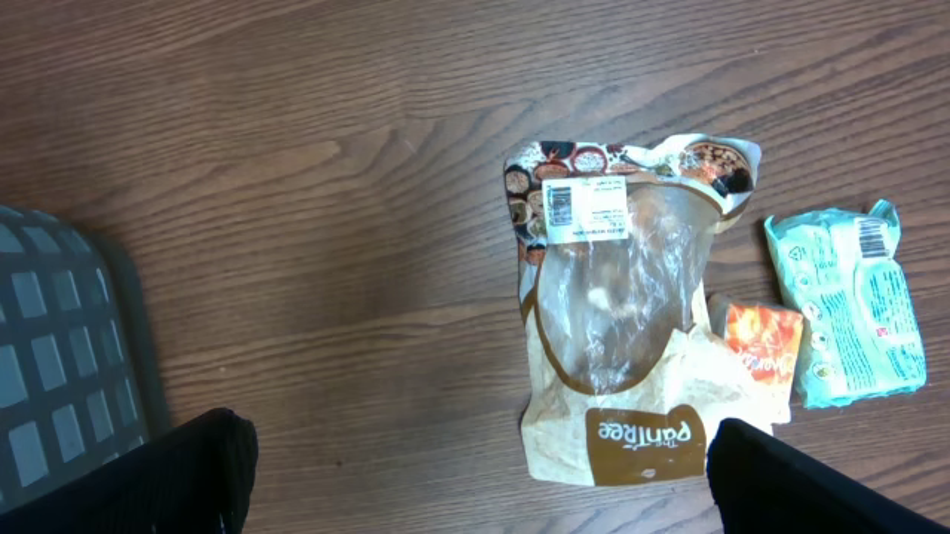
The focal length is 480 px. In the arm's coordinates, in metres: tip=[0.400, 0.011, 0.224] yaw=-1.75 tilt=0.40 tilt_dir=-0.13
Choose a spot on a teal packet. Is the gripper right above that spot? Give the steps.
Teal packet: pixel (833, 245)
Where the gripper would land: (482, 300)
Gap right in the image ≈ 0.218 m
Gap up in the image ≈ 0.038 m
Image right, in the arm's axes = (cos(yaw), sin(yaw)) = (cos(-1.75), sin(-1.75)) = (-0.178, -0.984)
Image up, in the arm's axes = (-sin(yaw), cos(yaw)) = (0.984, -0.178)
Move = gap right · image right + gap up · image up = 0.218 · (-0.178, -0.984) + 0.038 · (0.984, -0.178) = (-0.001, -0.221) m
New position = tip + move = (0.400, 0.011) + (-0.001, -0.221) = (0.399, -0.210) m
Distance to move = √((-0.001)² + (-0.221)²) = 0.221 m
Lined up (within 0.02 m)? 0.221 ≥ 0.02, so no
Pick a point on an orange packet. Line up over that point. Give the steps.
Orange packet: pixel (760, 328)
Where the gripper would land: (482, 300)
Gap right in the image ≈ 0.171 m
Gap up in the image ≈ -0.013 m
Image right, in the arm's axes = (cos(yaw), sin(yaw)) = (cos(-1.75), sin(-1.75)) = (-0.178, -0.984)
Image up, in the arm's axes = (-sin(yaw), cos(yaw)) = (0.984, -0.178)
Move = gap right · image right + gap up · image up = 0.171 · (-0.178, -0.984) + (-0.013) · (0.984, -0.178) = (-0.043, -0.166) m
New position = tip + move = (0.400, 0.011) + (-0.043, -0.166) = (0.357, -0.155) m
Distance to move = √((-0.043)² + (-0.166)²) = 0.171 m
Lined up to begin with (within 0.02 m)? 0.171 ≥ 0.02, so no
